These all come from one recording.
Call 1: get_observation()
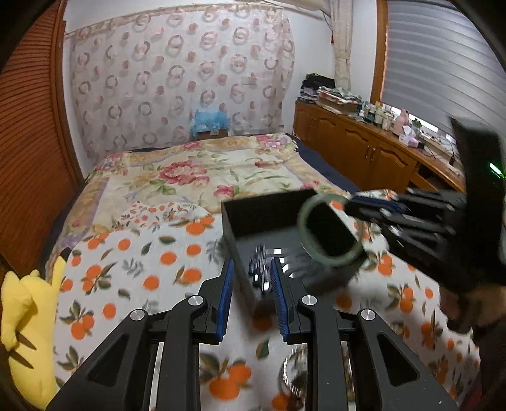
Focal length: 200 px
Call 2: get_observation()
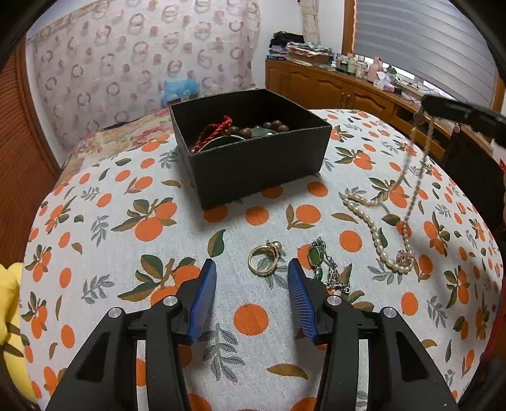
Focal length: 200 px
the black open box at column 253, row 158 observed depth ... 141 mm
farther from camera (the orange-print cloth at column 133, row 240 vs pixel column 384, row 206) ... pixel column 384, row 206
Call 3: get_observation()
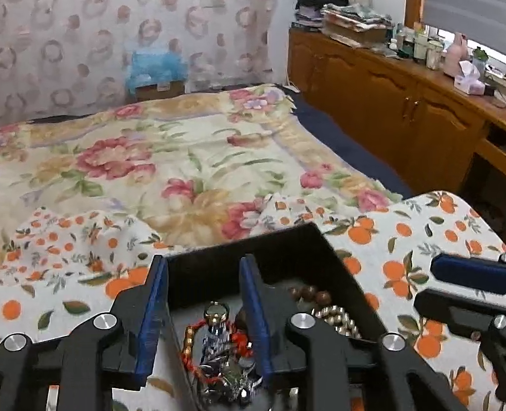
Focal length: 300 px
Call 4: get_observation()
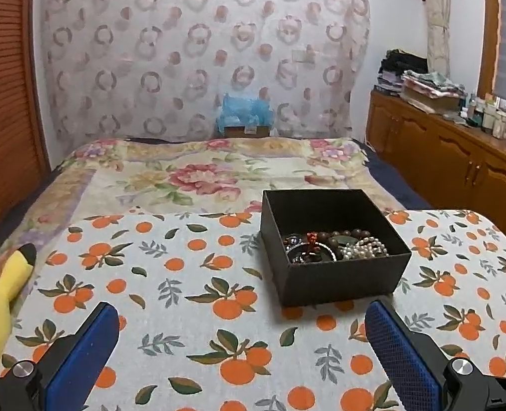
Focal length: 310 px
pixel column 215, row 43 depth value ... 1849 mm
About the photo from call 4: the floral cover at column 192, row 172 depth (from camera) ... 1213 mm
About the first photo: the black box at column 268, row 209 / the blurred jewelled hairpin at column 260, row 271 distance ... 82 mm
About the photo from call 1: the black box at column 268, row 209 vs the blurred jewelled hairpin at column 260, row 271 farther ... the black box
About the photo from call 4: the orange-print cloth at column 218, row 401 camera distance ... 194 mm
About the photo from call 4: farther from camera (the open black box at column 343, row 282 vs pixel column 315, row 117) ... pixel column 315, row 117
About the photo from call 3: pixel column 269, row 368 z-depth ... 70 mm
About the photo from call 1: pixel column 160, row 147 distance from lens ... 1772 mm
